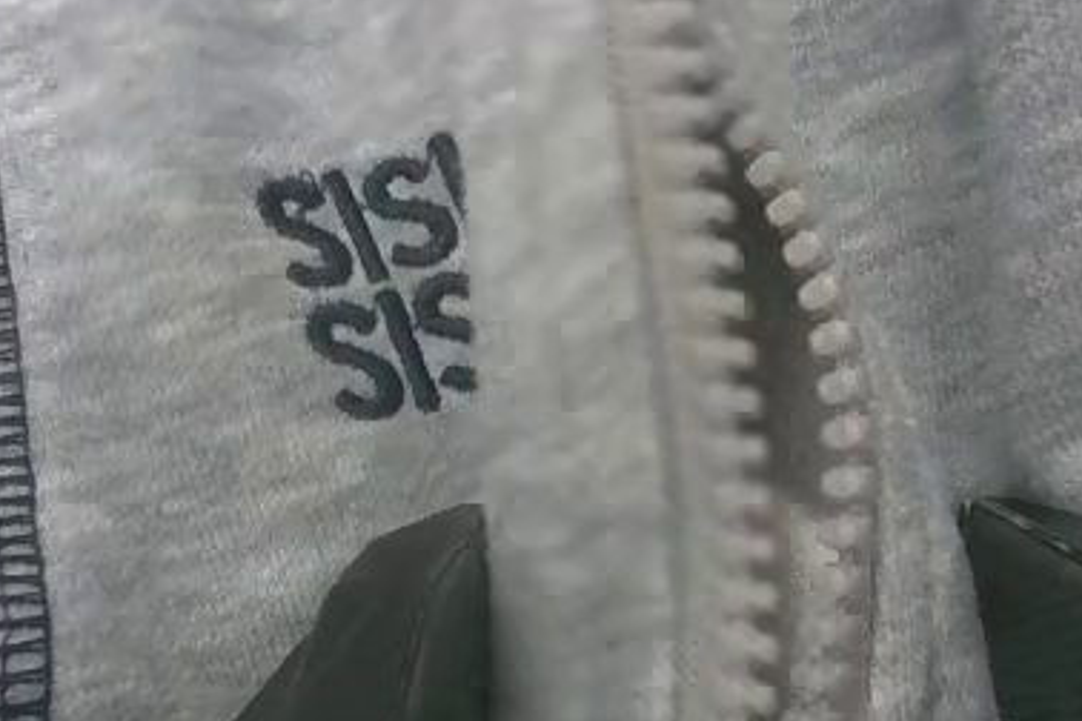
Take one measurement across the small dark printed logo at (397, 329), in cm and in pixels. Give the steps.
Actual size ≈ 2.1 cm
Endpoints: (359, 182), (418, 409)
Size in pixels = √((418 - 359)² + (409 - 182)²) = 235 px
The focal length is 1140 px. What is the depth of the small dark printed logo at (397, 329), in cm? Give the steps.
Depth = focal length · actual size / size in pixels = 1140 · 2.1 / 235 = 10.2 cm
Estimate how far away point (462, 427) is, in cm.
10.1
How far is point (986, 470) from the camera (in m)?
0.10
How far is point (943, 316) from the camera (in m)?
0.09
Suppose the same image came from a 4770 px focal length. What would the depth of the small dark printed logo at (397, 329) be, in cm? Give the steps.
Depth = focal length · actual size / size in pixels = 4770 · 2.1 / 235 = 42.6 cm
